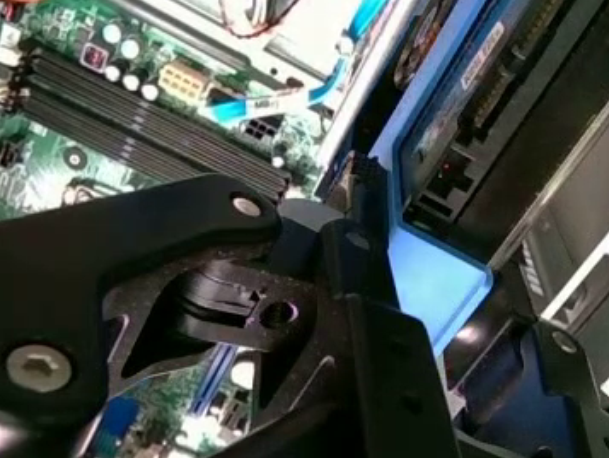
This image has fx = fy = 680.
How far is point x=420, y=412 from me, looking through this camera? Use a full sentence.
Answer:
From where the picture was taken, point x=420, y=412 is about 7.9 centimetres away.
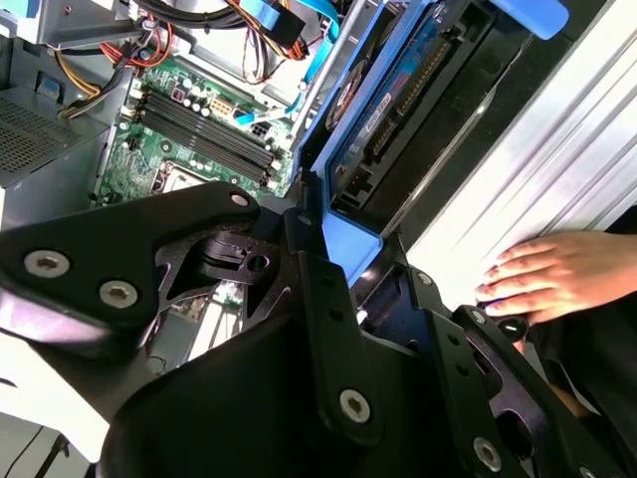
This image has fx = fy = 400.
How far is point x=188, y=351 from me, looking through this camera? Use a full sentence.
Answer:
From where the picture was taken, point x=188, y=351 is about 41.9 centimetres away.
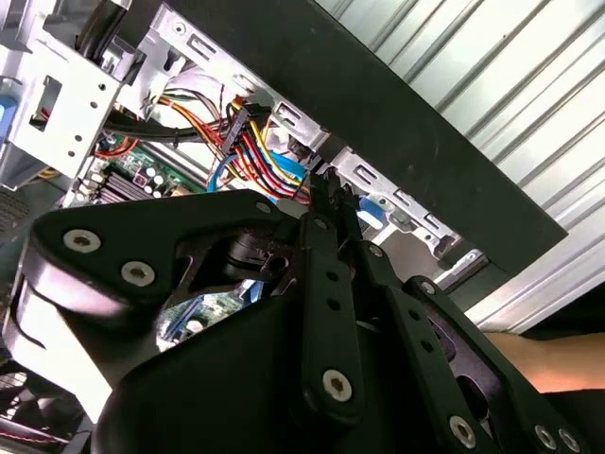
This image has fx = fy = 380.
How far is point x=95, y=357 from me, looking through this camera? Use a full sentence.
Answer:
From where the picture was taken, point x=95, y=357 is about 6.5 centimetres away.
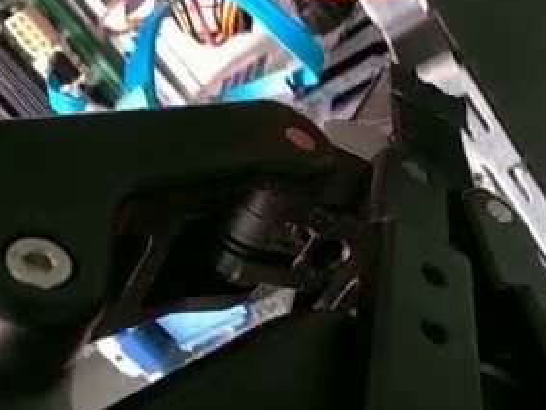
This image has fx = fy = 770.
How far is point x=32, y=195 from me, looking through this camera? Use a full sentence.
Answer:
From where the picture was taken, point x=32, y=195 is about 8.1 centimetres away.
